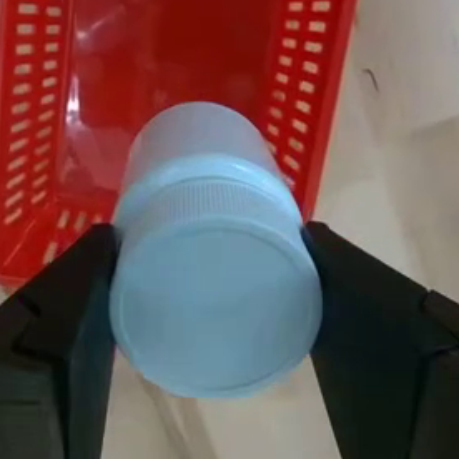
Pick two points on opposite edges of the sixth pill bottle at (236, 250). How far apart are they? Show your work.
Actual size ≈ 3.2 cm
Edge pixels: (118, 250), (306, 250)
Size in the image = 306 − 118 = 188 px
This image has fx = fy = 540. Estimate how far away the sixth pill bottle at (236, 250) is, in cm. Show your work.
Depth = focal length × actual size ÷ size in the image = 540 × 3.2 ÷ 188 = 9.2 cm
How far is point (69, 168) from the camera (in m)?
0.243
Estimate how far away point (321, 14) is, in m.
0.185
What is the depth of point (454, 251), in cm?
25.0
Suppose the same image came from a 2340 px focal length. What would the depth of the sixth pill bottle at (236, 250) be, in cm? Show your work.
Depth = focal length × actual size ÷ size in the image = 2340 × 3.2 ÷ 188 = 39.8 cm
